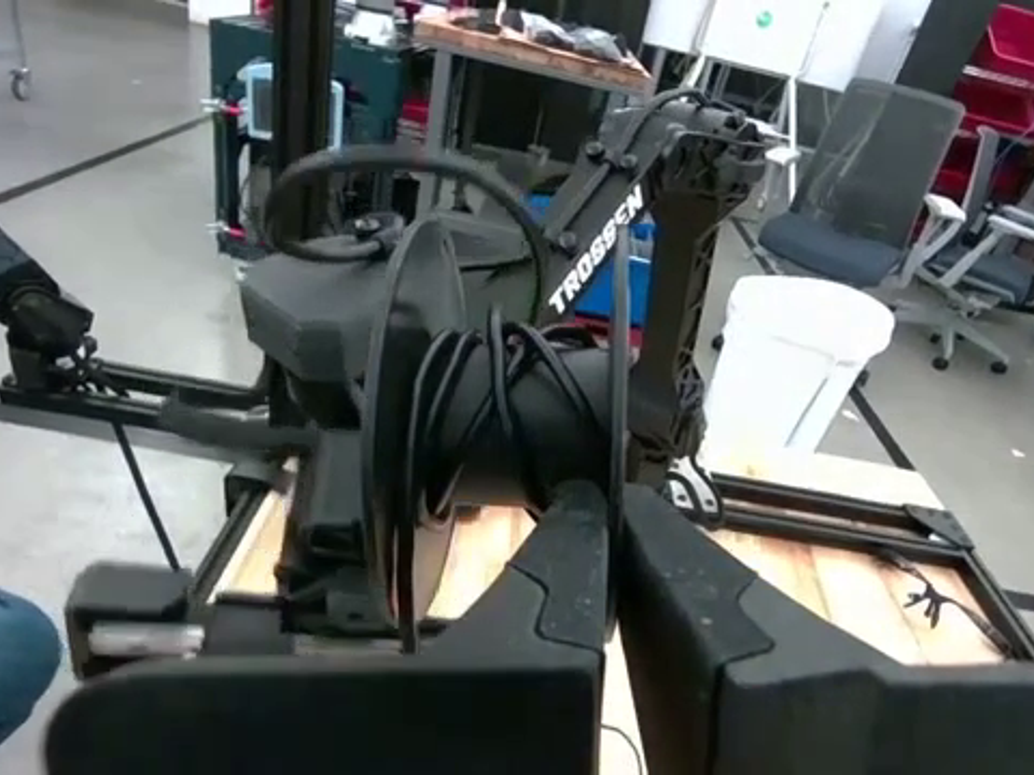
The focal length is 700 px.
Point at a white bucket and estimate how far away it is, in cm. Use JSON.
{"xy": [806, 332], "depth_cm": 176.1}
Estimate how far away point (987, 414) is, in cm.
300.7
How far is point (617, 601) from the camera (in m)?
0.093
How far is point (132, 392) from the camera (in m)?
0.716
